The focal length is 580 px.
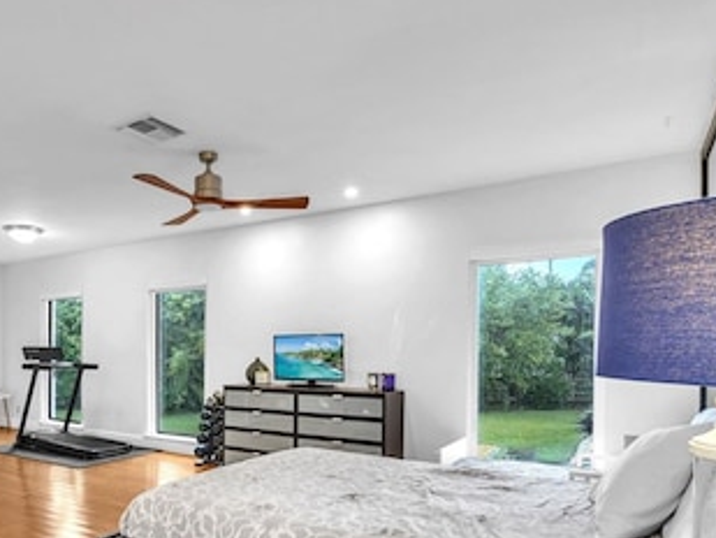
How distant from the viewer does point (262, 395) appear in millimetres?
5612

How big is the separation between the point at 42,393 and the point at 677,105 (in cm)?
783

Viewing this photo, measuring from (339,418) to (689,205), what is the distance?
461 cm

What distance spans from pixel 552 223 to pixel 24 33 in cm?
400

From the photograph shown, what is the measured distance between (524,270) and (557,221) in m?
0.44

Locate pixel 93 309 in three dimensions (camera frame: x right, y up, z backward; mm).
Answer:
(-3552, -524, -7262)

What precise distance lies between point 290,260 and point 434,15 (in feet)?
12.1

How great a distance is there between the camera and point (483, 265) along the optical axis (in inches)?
211

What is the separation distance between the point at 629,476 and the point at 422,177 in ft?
10.8

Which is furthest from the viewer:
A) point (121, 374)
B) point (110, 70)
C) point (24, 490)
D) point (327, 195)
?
point (121, 374)

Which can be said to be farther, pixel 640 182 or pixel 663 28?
pixel 640 182

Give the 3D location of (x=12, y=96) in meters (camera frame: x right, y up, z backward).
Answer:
(-1.90, 0.96, -3.01)

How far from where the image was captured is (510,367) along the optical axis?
519cm

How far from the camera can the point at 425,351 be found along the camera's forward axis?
541 cm

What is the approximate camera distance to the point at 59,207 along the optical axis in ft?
17.2

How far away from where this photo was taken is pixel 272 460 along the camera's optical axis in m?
3.17

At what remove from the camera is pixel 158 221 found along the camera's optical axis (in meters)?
6.01

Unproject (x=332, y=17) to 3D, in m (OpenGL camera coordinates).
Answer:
(-0.15, 1.03, -2.65)

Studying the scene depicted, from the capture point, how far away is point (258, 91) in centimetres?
326

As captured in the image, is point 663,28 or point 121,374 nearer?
point 663,28

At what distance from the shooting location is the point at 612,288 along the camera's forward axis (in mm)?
1076

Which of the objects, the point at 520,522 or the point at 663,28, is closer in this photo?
the point at 520,522

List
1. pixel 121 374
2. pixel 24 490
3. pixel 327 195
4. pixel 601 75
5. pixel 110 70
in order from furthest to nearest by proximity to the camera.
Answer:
pixel 121 374
pixel 327 195
pixel 24 490
pixel 601 75
pixel 110 70
